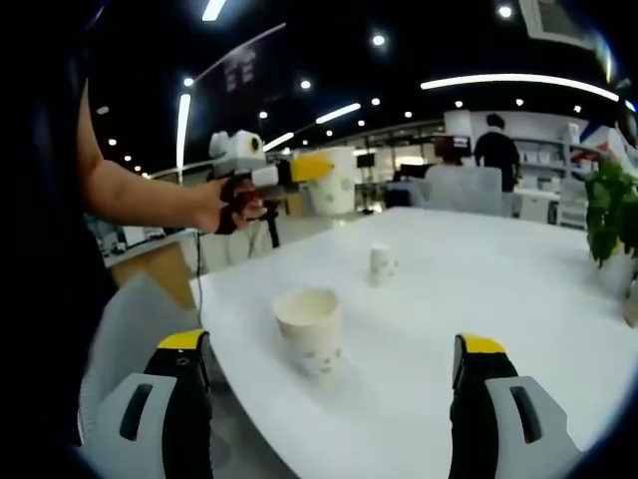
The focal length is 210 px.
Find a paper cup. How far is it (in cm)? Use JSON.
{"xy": [333, 190], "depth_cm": 25.0}
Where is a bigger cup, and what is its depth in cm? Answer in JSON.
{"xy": [306, 313], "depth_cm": 21.1}
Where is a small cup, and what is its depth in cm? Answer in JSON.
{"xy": [384, 263], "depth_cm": 41.0}
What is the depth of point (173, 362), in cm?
6.1
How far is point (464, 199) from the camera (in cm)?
99.1
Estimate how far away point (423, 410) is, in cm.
15.4
